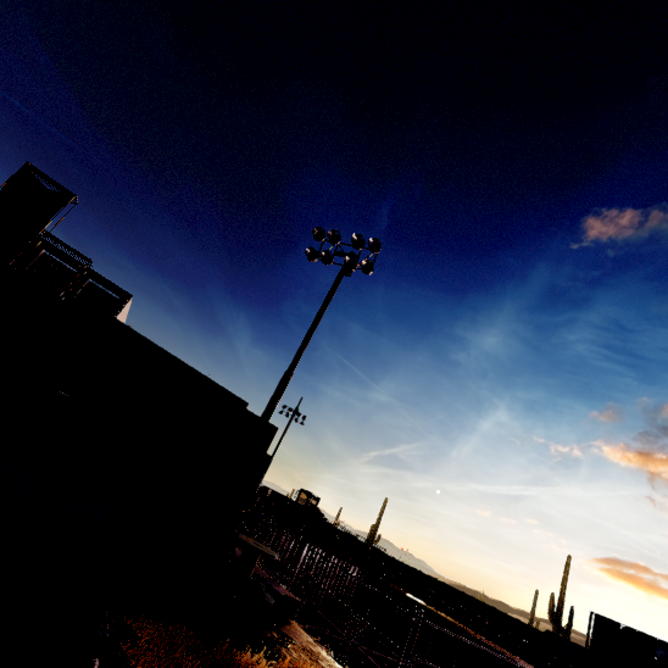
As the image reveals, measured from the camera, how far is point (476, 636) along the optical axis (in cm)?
2784

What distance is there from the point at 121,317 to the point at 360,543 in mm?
32319

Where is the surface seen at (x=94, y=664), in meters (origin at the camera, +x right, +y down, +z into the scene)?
(-1.88, 2.60, 2.88)

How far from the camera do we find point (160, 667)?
3548mm

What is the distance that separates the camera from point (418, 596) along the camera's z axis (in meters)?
35.6

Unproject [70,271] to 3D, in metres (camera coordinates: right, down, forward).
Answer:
(-25.06, -5.87, 35.82)

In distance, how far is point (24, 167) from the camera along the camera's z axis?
3045 cm

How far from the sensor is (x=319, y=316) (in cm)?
1453

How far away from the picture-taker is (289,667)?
483 centimetres

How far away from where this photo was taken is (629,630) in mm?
27814

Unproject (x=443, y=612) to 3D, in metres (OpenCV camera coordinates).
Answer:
(9.18, 23.79, 33.05)

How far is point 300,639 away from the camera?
6.68m

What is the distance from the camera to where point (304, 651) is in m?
6.16
